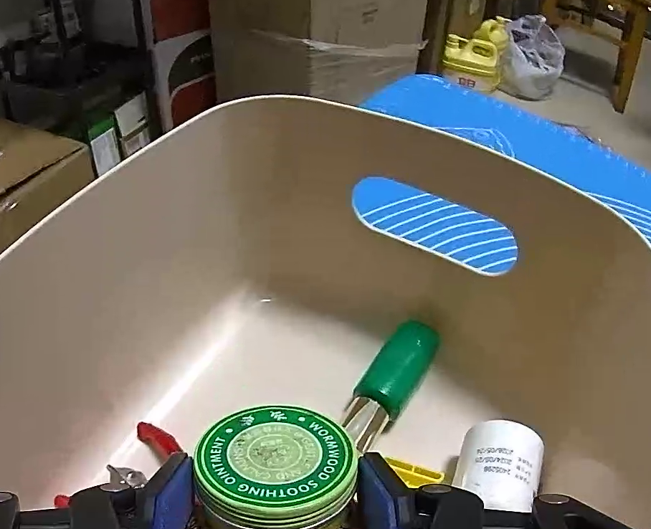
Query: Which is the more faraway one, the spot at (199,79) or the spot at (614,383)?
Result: the spot at (199,79)
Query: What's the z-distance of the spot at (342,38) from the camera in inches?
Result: ~35.2 inches
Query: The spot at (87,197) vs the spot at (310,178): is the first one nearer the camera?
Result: yes
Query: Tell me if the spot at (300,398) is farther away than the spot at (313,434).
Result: yes
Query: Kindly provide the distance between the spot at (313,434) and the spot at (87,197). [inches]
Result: ~4.6 inches
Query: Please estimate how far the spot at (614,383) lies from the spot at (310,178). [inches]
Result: ~6.4 inches
